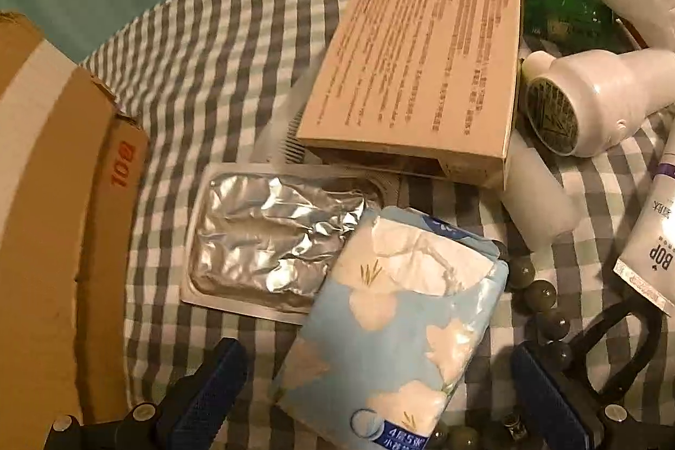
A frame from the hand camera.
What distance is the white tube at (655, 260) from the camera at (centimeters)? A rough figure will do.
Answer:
Around 9 centimeters.
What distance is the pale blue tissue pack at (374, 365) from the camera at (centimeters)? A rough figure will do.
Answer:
Around 9 centimeters.
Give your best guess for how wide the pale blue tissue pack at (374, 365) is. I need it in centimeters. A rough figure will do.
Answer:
Somewhere near 5 centimeters.
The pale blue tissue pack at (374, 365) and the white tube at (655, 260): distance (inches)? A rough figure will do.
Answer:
roughly 4 inches
